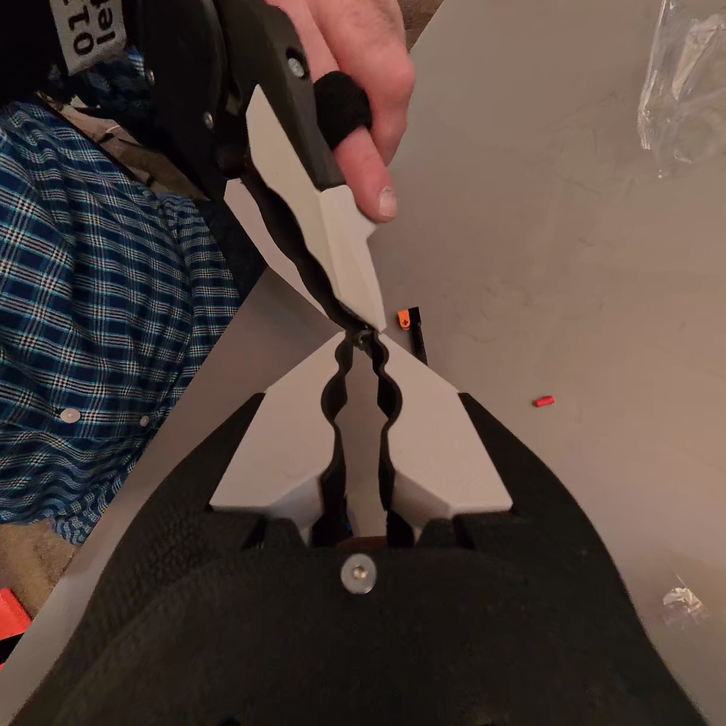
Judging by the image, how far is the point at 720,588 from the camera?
15.2cm

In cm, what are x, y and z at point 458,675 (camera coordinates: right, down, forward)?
(1.2, 4.1, 4.0)

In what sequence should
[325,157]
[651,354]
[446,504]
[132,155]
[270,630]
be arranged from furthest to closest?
[132,155]
[651,354]
[325,157]
[446,504]
[270,630]

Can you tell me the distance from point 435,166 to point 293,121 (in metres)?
0.207

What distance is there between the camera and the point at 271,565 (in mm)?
50

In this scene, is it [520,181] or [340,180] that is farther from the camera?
[520,181]

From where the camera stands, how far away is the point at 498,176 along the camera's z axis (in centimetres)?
24.8

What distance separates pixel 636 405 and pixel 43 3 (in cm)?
31.0

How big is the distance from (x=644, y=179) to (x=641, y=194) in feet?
0.038

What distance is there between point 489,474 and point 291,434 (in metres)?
0.049

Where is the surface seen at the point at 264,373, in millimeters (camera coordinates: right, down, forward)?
(-89, 9, 273)

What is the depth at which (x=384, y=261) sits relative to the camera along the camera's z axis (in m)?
0.263

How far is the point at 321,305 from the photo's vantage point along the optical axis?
0.148 meters

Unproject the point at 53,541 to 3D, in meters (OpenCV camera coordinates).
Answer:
(-1.248, 0.718, 1.227)

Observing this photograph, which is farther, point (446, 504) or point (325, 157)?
point (325, 157)

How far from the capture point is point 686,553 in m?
0.159

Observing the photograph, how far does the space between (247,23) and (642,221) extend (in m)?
0.251

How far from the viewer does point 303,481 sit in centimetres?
6.8

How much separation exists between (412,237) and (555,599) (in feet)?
0.841

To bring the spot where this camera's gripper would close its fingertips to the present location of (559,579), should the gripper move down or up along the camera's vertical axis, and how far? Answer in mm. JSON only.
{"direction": "down", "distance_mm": 52}

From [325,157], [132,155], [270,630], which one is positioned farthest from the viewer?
[132,155]

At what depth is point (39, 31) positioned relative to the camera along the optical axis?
100mm

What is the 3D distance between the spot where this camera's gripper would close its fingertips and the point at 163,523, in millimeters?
111

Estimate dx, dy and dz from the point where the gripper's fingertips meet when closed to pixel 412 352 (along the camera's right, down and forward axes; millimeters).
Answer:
(38, 7, 82)

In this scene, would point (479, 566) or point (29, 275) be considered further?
point (29, 275)

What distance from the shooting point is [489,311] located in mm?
224

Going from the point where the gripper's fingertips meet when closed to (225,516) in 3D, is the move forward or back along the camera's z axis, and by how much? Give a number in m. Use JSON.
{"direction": "back", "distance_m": 0.091}
